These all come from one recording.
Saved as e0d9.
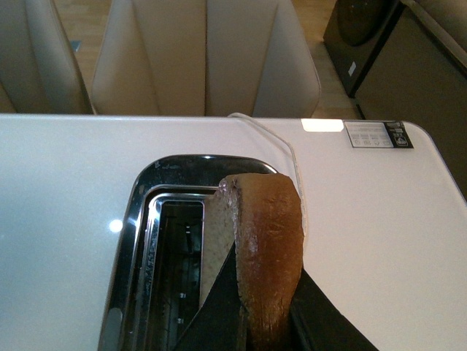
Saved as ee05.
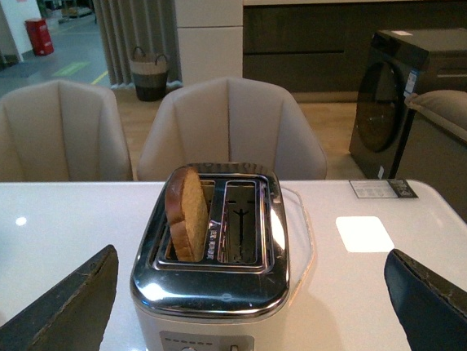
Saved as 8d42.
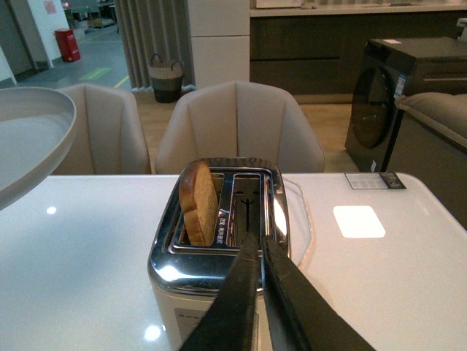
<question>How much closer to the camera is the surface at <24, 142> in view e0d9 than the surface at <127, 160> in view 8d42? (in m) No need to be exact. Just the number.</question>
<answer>0.40</answer>
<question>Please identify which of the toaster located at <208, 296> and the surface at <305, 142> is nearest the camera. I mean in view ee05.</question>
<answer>toaster located at <208, 296></answer>
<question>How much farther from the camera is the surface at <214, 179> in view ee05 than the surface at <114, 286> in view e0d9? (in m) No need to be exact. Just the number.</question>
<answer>0.22</answer>
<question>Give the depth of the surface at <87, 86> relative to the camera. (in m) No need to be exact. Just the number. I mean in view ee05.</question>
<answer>0.94</answer>
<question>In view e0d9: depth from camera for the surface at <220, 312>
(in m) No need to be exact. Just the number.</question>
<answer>0.06</answer>
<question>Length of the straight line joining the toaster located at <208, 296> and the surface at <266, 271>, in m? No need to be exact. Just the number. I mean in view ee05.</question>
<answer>0.06</answer>
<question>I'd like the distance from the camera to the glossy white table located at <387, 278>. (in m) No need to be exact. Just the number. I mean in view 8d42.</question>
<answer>0.51</answer>
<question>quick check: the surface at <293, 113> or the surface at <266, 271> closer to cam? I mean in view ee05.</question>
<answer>surface at <266, 271></answer>
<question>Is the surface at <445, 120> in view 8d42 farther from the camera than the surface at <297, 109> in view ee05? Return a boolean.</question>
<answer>true</answer>
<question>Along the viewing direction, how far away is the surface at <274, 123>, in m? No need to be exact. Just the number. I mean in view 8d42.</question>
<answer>0.91</answer>
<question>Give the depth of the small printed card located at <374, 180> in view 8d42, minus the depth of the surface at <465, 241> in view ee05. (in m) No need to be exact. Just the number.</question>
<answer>0.13</answer>
